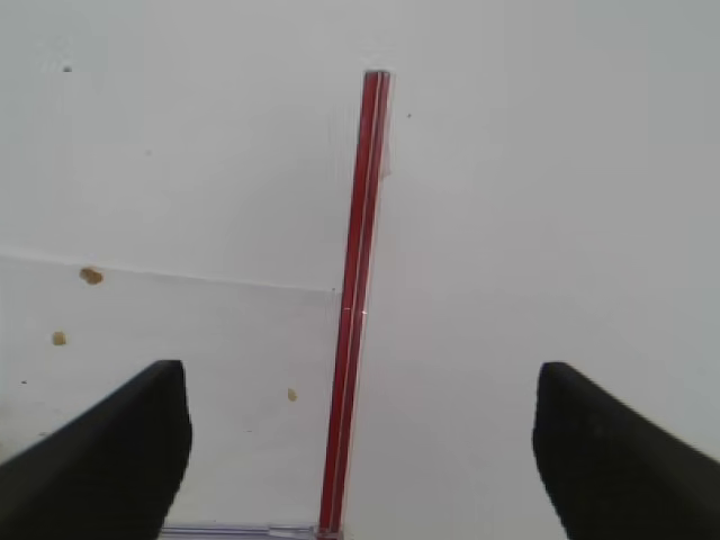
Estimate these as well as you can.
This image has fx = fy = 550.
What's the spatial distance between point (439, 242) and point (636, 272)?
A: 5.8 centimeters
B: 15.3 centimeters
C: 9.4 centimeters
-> C
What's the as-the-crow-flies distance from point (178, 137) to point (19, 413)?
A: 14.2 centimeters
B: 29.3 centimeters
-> A
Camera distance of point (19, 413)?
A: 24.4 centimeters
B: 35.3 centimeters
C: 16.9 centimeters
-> A
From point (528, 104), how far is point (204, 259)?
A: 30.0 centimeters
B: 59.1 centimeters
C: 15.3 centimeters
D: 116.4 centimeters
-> C
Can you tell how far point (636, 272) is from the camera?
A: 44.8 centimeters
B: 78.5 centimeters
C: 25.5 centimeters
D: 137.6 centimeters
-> C
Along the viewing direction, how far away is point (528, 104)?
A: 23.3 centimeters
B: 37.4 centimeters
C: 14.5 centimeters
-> A
